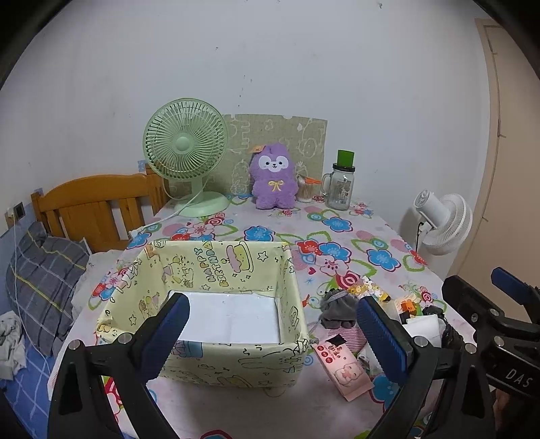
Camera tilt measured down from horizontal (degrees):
25
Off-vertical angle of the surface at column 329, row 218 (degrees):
90
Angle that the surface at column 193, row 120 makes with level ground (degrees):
82
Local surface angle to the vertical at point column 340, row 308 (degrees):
76
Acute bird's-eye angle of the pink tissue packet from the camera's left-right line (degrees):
67
